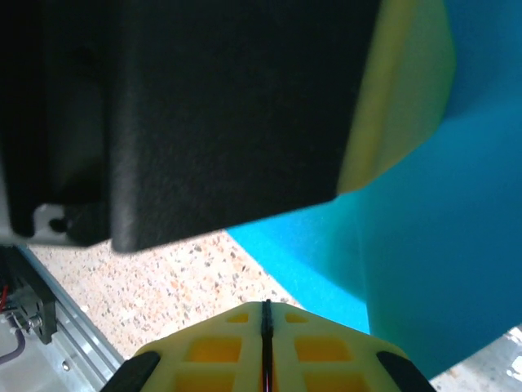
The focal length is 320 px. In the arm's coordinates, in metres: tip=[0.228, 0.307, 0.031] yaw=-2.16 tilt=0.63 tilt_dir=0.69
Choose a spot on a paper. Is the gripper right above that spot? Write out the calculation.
Paper: at (440, 246)
Spot straight below the gripper: (304, 283)
Offset right in the image: about 0.039 m
Offset up in the image: about 0.024 m
Image right, in the arm's axes = (cos(yaw), sin(yaw)) = (cos(-2.16), sin(-2.16)) = (-0.556, -0.831)
Image up, in the arm's axes = (-sin(yaw), cos(yaw)) = (0.831, -0.556)
Move = offset right * image right + offset up * image up = 0.039 * (-0.556, -0.831) + 0.024 * (0.831, -0.556) = (-0.002, -0.046) m
New position = tip + move = (0.228, 0.307) + (-0.002, -0.046) = (0.226, 0.261) m
Distance to move = sqrt((-0.002)^2 + (-0.046)^2) = 0.046 m
Lined up (within 0.02 m)? 0.046 >= 0.02, so no
